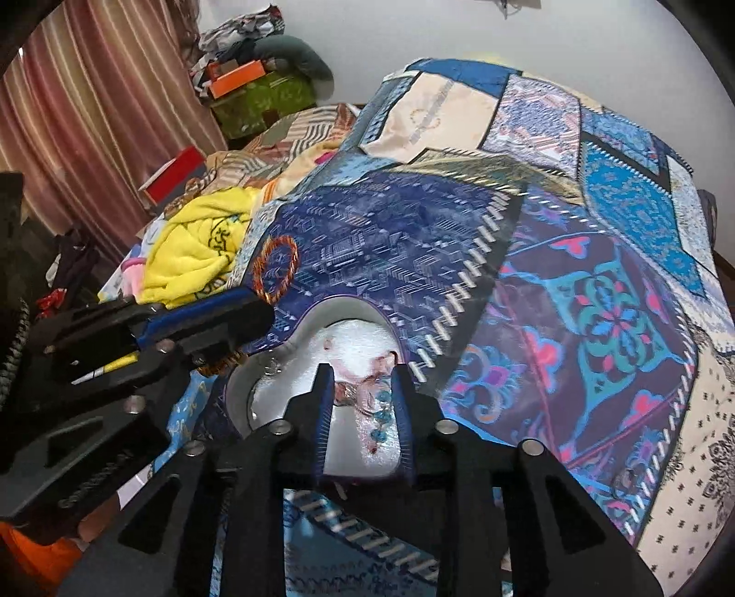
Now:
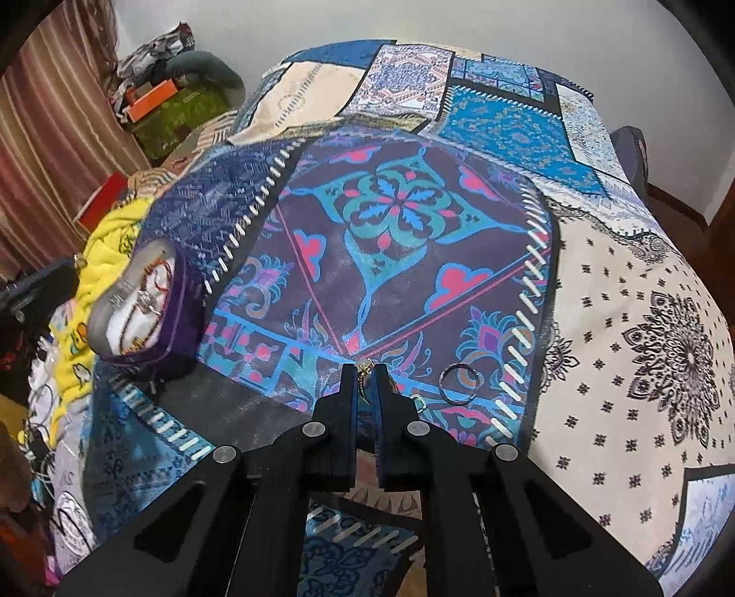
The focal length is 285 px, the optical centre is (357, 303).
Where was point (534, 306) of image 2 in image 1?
[673, 425]
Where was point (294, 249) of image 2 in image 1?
[526, 349]
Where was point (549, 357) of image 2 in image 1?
[670, 463]
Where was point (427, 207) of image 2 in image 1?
[633, 329]
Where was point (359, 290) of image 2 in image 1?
[580, 406]
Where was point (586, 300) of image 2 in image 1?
[700, 422]
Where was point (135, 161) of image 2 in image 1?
[211, 138]
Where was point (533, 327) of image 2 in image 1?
[669, 441]
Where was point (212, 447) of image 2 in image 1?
[423, 553]
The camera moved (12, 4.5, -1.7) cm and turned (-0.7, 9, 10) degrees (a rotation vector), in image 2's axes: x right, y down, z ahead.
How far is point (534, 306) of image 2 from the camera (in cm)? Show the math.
Match in image 1: (673, 425)
Lens distortion: too large to triangulate
Depth: about 13.7 cm
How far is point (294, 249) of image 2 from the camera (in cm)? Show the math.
Match in image 1: (526, 349)
Lens distortion: too large to triangulate
Depth: about 17.6 cm
